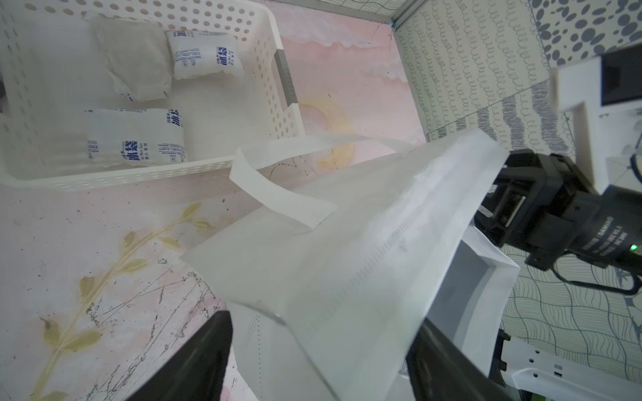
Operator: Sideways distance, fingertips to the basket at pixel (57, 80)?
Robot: 30.5 cm left
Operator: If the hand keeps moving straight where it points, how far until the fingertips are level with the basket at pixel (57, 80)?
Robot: about 23.1 cm
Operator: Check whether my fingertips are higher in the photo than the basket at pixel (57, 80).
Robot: no
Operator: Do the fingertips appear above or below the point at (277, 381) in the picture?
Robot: above
